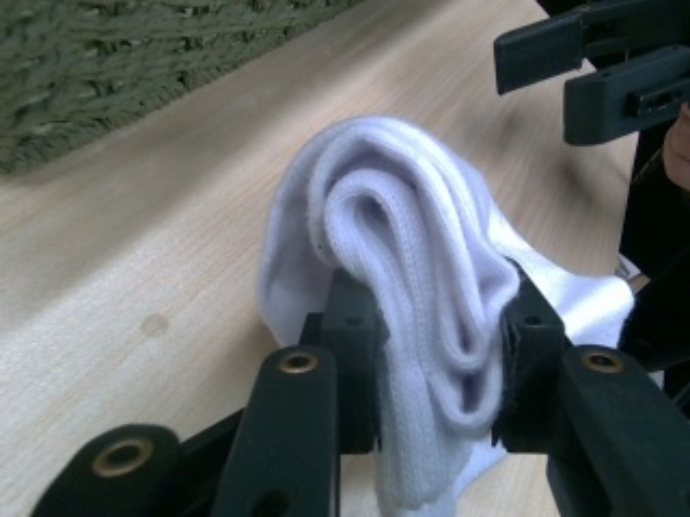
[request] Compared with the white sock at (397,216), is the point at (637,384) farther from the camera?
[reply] No.
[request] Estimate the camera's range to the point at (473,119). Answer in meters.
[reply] The depth is 0.242 m.
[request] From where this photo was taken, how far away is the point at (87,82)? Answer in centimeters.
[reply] 11.3 cm.
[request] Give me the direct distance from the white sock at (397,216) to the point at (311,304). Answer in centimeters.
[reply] The distance is about 2.9 cm.
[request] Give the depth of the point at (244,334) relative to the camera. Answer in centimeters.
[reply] Roughly 13.3 cm.
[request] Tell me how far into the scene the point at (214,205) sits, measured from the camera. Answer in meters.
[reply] I'd say 0.144 m.
